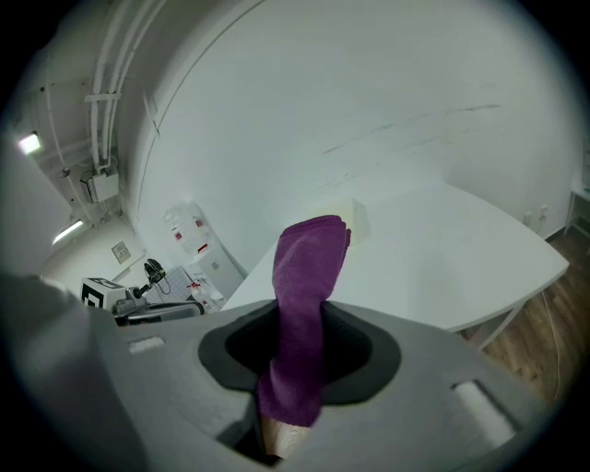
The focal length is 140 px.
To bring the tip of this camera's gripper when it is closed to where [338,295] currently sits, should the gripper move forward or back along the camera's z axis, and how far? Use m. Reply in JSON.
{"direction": "forward", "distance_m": 0.194}

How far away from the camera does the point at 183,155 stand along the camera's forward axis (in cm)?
89.5

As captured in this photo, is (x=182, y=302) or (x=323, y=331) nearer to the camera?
(x=323, y=331)

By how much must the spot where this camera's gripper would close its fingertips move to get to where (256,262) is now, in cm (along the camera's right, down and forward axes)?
(-32.5, 20.2, 105.7)

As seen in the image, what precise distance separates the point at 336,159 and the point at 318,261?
64.3 centimetres

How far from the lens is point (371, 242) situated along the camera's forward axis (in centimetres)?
40.1

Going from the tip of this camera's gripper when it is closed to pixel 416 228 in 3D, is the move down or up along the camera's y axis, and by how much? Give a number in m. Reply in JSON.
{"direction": "up", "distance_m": 0.067}

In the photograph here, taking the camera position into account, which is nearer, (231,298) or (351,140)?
(231,298)

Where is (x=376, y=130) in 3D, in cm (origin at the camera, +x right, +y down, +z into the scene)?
(35.5, -44.7, 47.6)

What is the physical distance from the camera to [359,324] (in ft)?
0.214

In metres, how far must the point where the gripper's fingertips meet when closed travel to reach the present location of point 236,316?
0.045

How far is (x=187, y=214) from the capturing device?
3.459 feet

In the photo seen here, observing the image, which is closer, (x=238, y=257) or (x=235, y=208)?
(x=235, y=208)

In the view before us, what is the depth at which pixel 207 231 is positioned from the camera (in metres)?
1.193

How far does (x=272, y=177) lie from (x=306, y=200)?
235 mm

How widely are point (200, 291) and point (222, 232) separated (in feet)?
3.575

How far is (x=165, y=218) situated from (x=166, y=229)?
3.179 ft

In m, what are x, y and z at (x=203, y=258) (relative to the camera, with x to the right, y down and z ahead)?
(-0.786, 0.222, 1.056)

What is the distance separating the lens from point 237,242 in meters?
1.137

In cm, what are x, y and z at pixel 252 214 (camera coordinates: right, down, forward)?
(-29.7, -12.7, 93.2)

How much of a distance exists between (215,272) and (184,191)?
0.816 metres

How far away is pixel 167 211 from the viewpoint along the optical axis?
37.36 inches

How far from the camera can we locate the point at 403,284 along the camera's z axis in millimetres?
239

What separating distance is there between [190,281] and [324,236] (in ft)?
9.562

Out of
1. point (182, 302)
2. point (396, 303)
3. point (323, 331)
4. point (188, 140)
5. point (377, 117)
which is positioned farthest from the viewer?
point (188, 140)

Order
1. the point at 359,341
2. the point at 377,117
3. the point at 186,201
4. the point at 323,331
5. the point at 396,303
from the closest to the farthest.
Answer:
the point at 359,341 → the point at 323,331 → the point at 396,303 → the point at 377,117 → the point at 186,201

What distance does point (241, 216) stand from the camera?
0.971 meters
